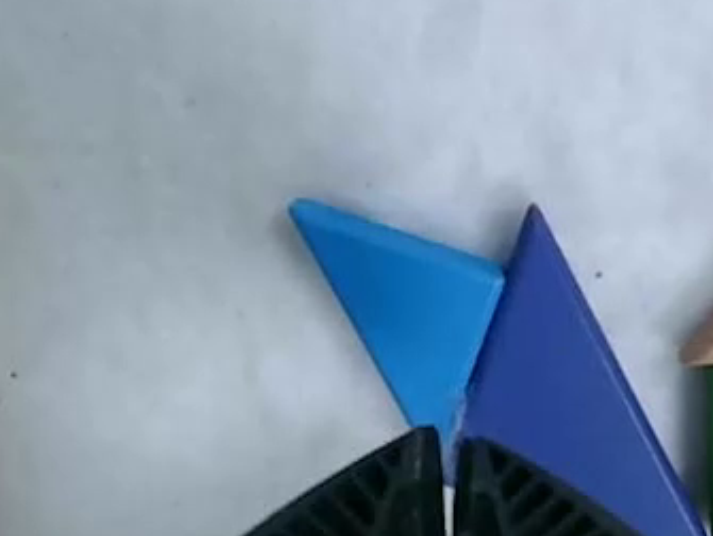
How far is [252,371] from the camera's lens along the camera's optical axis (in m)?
0.161

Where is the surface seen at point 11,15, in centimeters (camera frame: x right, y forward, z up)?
(-5.0, 15.4, 3.7)

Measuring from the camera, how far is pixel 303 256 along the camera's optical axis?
15.5 cm

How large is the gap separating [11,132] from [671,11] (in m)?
0.101

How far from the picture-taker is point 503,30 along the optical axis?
14.1 centimetres

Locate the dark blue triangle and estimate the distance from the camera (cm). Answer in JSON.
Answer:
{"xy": [565, 392], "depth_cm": 14.3}

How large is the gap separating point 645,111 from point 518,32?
0.022m

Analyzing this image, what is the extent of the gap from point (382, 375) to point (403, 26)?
0.052 meters

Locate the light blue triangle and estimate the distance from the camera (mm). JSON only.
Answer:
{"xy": [407, 294], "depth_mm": 144}

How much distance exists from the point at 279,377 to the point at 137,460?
3.0 centimetres

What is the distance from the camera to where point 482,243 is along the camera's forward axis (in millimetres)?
149

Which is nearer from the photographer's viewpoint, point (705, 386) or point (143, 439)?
point (705, 386)

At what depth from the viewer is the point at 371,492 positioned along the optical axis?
11.9 cm

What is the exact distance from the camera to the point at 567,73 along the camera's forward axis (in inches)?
5.53

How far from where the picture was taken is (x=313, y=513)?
0.113m

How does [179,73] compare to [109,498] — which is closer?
[179,73]

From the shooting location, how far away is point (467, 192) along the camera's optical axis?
0.483ft

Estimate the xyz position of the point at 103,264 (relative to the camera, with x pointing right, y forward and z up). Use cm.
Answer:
(-4.0, 16.1, 0.0)
